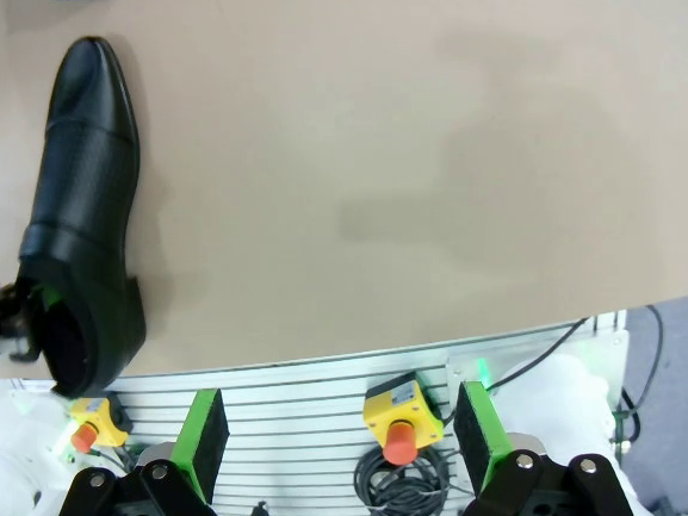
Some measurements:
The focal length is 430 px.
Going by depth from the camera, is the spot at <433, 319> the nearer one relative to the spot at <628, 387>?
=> Yes
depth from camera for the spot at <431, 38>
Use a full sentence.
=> The depth at the spot at <431, 38> is 25.8 cm.
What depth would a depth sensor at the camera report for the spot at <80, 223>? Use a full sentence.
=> The spot at <80, 223> appears at a camera distance of 26.4 cm.
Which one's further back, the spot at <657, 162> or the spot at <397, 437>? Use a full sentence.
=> Out of the spot at <657, 162> and the spot at <397, 437>, the one further from the camera is the spot at <397, 437>.
